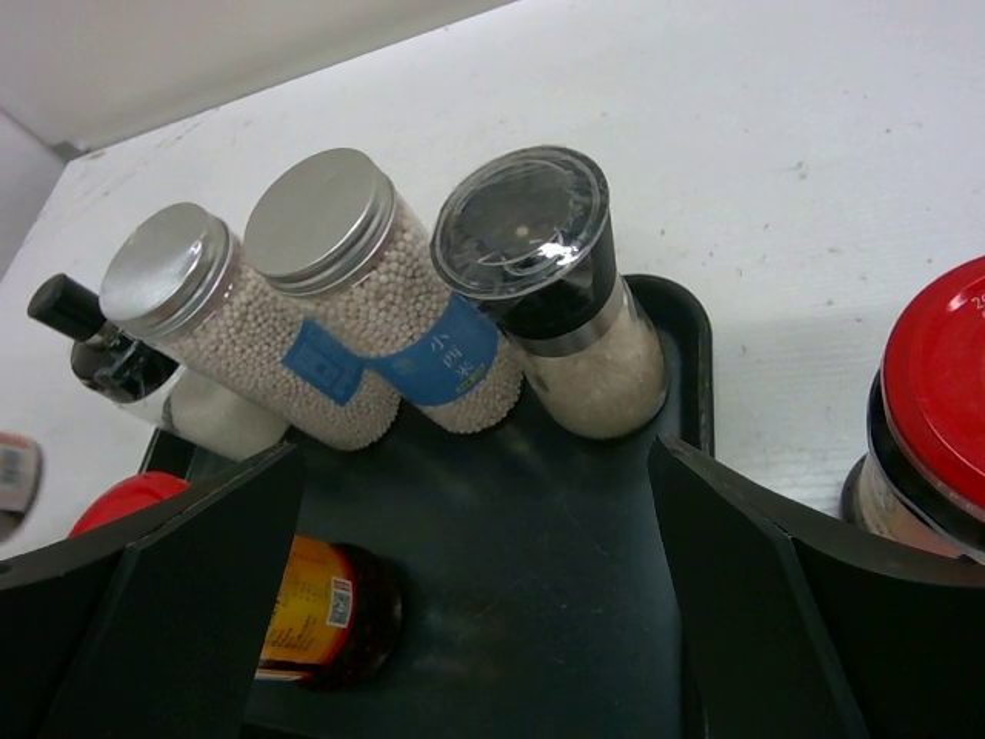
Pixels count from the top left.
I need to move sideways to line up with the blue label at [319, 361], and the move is 3.1 inches to the left.
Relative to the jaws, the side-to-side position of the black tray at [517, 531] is 0.6 inches to the right.
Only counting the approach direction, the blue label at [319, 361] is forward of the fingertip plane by 4.3 inches.
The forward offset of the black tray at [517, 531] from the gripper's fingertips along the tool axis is 1.8 inches.
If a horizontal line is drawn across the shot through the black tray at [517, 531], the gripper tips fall above it.
